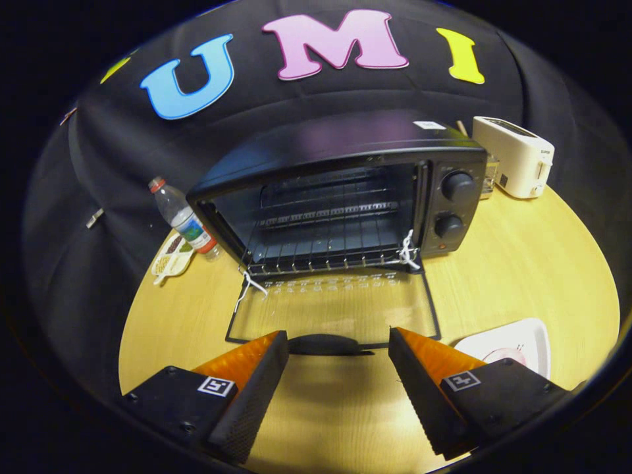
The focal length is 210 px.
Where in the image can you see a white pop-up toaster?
(513, 157)

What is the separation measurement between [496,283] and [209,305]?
454mm

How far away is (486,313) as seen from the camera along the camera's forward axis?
0.19 meters

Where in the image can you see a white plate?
(521, 342)

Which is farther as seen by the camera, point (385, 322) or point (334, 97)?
point (334, 97)

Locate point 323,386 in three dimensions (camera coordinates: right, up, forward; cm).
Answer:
(0.2, -20.0, 18.8)

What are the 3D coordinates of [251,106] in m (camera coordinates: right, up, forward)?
(-0.196, 0.424, 0.471)

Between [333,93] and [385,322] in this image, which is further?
[333,93]

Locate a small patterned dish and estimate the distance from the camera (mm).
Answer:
[172, 257], 413 mm

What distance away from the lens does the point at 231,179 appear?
6.92 inches

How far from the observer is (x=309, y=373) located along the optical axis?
0.668 feet

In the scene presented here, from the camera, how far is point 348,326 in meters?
0.25

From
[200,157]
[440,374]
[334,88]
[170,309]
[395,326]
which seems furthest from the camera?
[200,157]

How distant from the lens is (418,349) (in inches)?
3.92

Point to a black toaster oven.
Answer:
(345, 185)

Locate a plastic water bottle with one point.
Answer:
(184, 217)

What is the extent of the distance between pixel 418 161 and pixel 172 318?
1.490 feet

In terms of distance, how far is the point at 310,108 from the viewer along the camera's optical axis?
491 mm

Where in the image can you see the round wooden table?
(523, 270)

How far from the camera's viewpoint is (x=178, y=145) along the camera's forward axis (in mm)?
528

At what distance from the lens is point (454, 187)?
0.15 meters

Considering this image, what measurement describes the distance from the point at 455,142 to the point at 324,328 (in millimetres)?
286

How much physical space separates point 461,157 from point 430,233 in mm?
110
